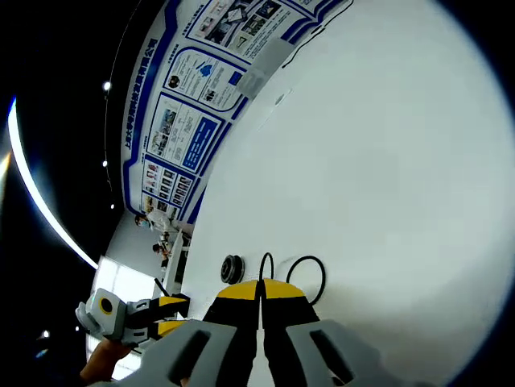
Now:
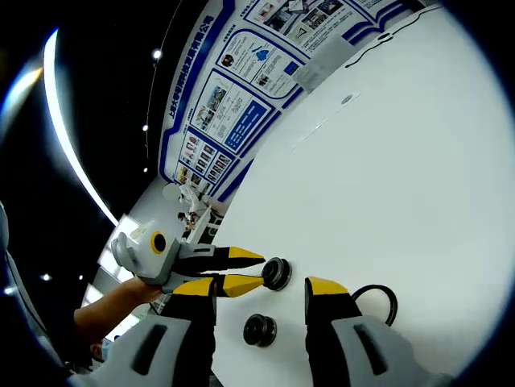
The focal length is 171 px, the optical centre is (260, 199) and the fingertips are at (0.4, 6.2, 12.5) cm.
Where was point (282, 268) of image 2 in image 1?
[234, 263]
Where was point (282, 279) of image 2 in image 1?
[237, 272]
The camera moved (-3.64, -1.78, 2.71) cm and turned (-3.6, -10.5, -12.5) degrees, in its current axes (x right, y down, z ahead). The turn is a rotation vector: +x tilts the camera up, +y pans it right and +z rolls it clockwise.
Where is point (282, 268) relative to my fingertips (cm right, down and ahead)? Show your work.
Match in image 1: (234, 263)
Lens distortion: too large to triangulate
Depth ≈ 19.1 cm
Right of the camera ≈ 2.6 cm
Down from the camera ≈ 8.1 cm
From the fingertips = (right, down, depth) − fingertips = (2.6, 8.1, 19.1) − (0.4, 6.2, 12.5) = (2.2, 1.9, 6.6) cm
Would the fingertips close on that exact spot? no
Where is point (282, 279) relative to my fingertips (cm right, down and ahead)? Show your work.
Match in image 1: (237, 272)
Lens distortion: too large to triangulate
Depth ≈ 18.7 cm
Right of the camera ≈ 2.6 cm
Down from the camera ≈ 9.5 cm
From the fingertips = (right, down, depth) − fingertips = (2.6, 9.5, 18.7) − (0.4, 6.2, 12.5) = (2.2, 3.3, 6.2) cm
Would the fingertips close on that exact spot? no
